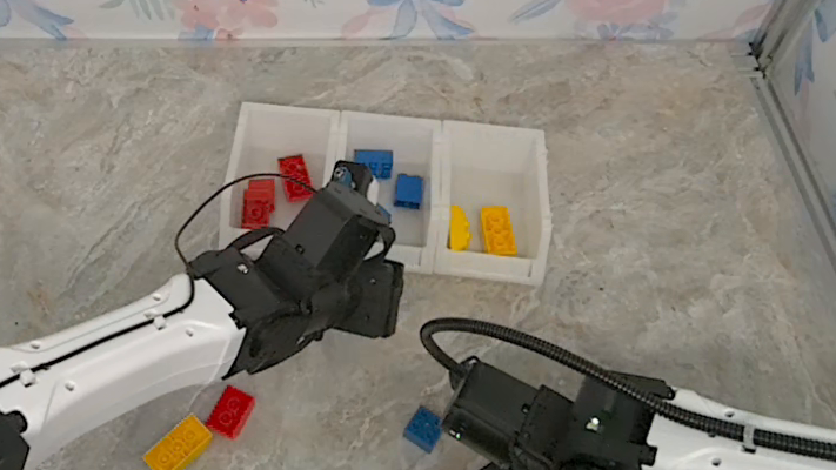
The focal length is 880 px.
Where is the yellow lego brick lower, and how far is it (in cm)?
(186, 441), 86.7 cm
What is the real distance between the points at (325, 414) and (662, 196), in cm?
50.0
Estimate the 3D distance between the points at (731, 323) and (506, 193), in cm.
28.8
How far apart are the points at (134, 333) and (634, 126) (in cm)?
82.6
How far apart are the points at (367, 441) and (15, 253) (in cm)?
45.7
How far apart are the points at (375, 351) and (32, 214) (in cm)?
44.2
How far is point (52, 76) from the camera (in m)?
1.198
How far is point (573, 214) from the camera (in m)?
1.063
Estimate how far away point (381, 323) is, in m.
0.759
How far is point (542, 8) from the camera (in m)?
1.231
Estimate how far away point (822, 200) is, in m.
1.128
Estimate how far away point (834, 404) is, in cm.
91.1
